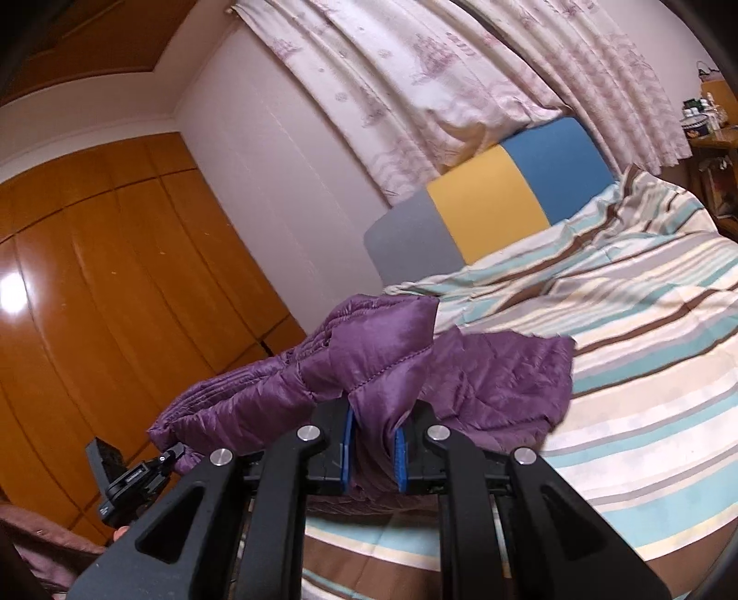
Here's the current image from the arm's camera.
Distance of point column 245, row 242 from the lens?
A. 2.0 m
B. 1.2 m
A.

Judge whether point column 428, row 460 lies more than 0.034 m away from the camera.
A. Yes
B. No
A.

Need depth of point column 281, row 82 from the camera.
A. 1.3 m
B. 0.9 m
A.

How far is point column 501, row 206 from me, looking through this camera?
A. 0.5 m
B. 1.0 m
B.

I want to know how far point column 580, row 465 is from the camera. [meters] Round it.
0.2 m

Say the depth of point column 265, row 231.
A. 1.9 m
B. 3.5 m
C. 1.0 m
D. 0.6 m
A.

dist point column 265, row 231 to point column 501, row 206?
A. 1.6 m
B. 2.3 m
A.

